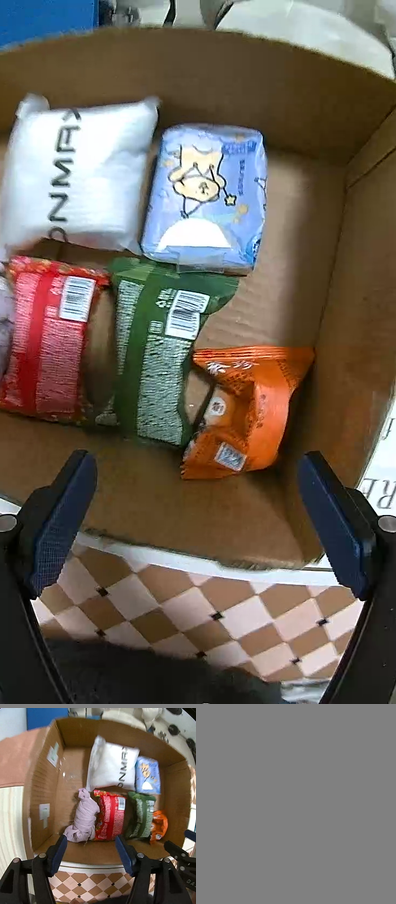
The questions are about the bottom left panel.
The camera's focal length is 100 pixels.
the cardboard box located at (43, 792) depth (from camera):
153mm
line length the blue tissue pack located at (148, 776) to the red packet located at (110, 817):
148mm
depth of the green packet located at (140, 816):
202mm
point-to-point distance the orange packet located at (158, 826)–the cardboard box located at (43, 792):
285mm
sensor-to-lilac plush cloth located at (83, 819) distance:
186mm
nearer to lens (the red packet located at (110, 817) / the point at (124, 859)):
the point at (124, 859)
range offset the orange packet located at (158, 826) behind the white pillow pack located at (112, 767):
45mm
